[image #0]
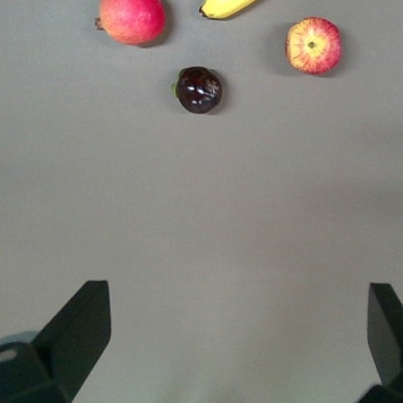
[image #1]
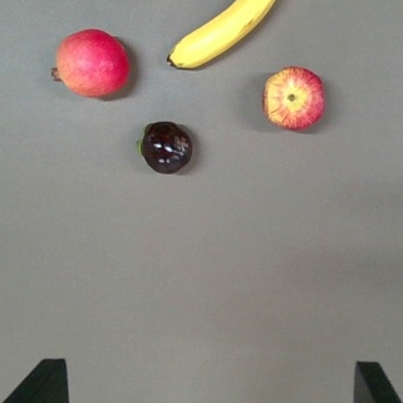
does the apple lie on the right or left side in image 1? right
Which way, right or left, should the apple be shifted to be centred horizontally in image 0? left
